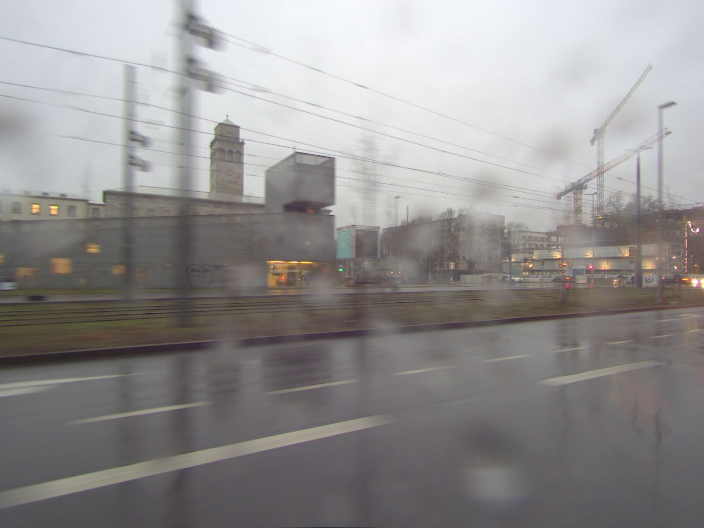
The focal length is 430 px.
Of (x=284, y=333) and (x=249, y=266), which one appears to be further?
(x=249, y=266)

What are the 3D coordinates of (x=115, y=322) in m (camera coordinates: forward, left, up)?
(9.79, 5.50, -1.31)

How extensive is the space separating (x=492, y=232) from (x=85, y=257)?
3231 cm

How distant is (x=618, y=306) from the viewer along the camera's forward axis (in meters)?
16.6

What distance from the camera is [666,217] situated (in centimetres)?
2347

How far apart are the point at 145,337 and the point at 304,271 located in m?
37.5

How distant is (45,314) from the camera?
37.1 ft

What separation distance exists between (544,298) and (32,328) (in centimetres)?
1868

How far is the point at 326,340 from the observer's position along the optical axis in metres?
8.98

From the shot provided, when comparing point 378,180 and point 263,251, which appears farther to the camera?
point 263,251

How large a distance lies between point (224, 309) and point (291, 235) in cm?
3114

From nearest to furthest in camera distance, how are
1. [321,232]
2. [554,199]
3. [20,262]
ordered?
[554,199], [20,262], [321,232]

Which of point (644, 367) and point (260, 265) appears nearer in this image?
point (644, 367)

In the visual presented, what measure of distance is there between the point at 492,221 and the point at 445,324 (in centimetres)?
2289

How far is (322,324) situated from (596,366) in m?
5.39

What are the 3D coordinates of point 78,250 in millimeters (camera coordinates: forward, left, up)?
(34420, 22368, 1043)

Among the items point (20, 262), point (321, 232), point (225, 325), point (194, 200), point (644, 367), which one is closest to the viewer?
point (644, 367)

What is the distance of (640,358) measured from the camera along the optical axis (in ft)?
25.0

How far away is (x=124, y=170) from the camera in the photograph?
18.2m

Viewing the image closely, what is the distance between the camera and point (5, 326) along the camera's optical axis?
901 cm

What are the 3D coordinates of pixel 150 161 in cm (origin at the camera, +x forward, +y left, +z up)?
(1865, 885, 430)

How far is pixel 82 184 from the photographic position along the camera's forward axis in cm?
2921

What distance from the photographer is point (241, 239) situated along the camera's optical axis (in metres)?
41.5
